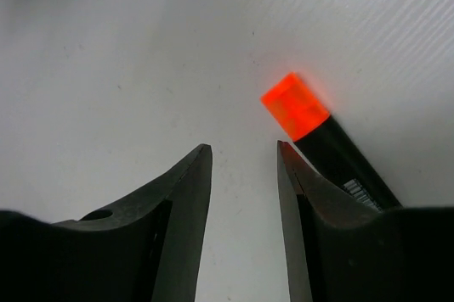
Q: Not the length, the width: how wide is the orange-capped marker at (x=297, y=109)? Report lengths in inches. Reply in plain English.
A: My estimate is 1.3 inches.
